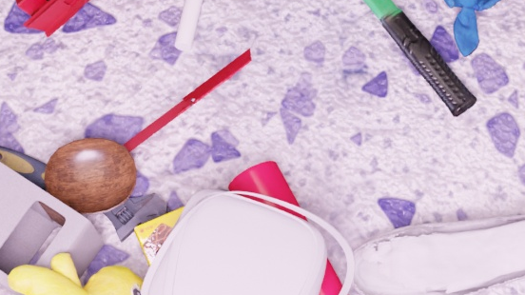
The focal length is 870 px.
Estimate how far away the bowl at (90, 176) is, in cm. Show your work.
Opposite edges: (44, 175), (136, 175)
Actual span ≈ 11.5 cm
Span in the image = 136 - 44 = 92 px
Distance from the camera = focal length * actual span / span in the image = 870 * 11.5 / 92 = 108.8 cm
